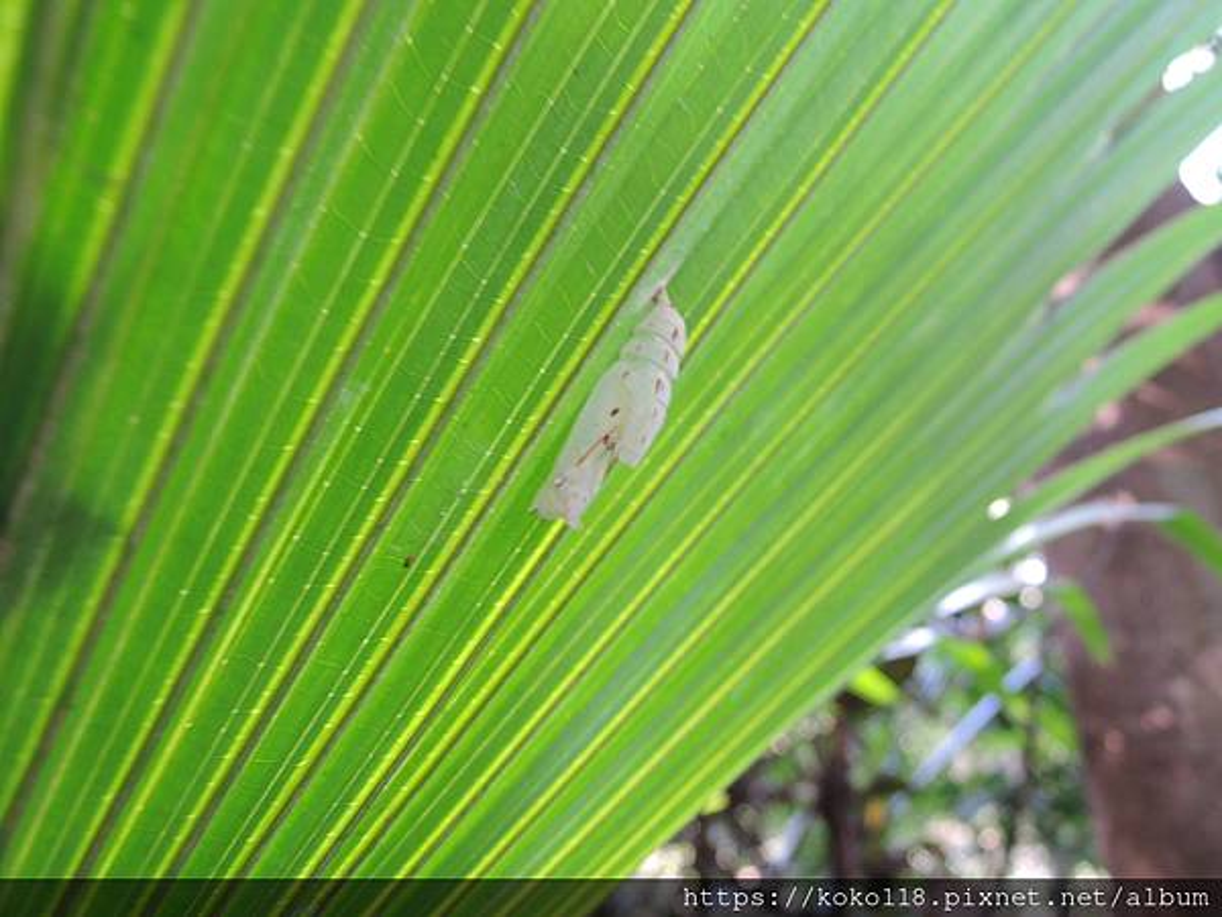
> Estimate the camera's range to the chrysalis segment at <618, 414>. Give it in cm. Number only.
18.5
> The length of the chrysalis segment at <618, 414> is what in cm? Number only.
2.5
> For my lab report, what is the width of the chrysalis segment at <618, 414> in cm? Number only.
0.8
